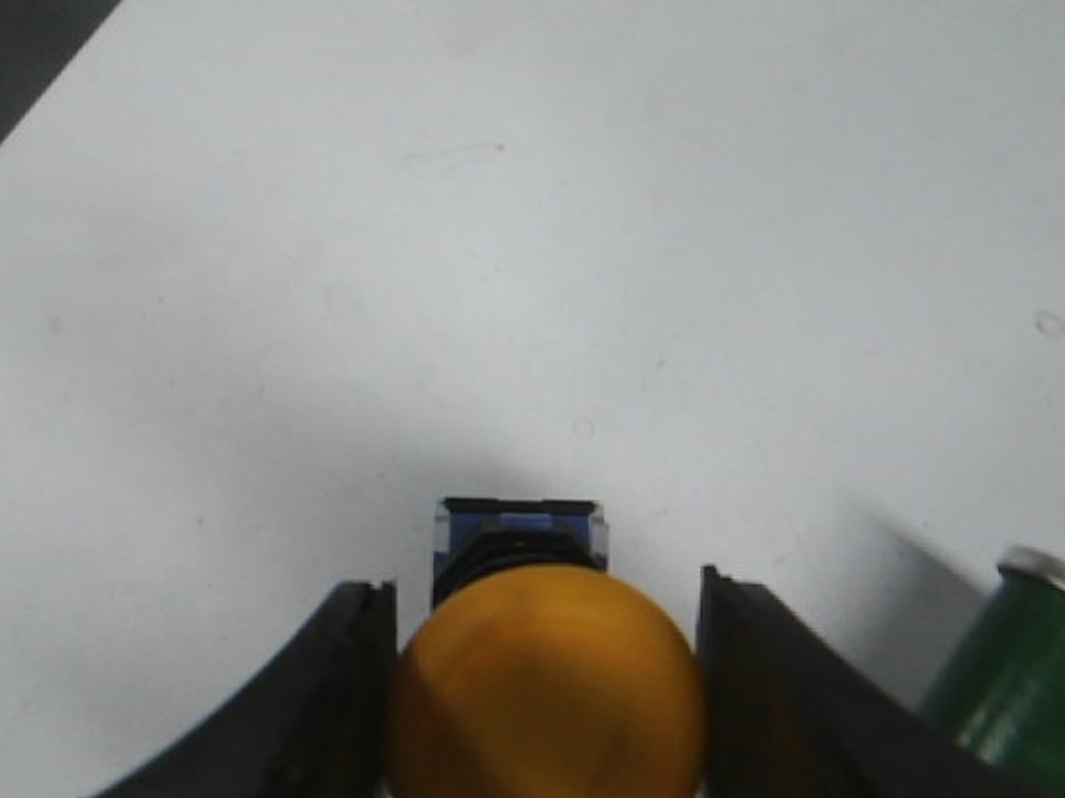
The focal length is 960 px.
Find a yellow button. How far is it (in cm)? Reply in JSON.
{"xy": [548, 730], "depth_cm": 10.7}
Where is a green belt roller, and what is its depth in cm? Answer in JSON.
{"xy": [1060, 687], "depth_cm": 17.6}
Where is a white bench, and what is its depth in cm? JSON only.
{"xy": [563, 234], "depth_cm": 23.9}
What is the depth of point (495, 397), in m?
0.236
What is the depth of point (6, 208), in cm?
22.3
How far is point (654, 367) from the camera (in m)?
0.241
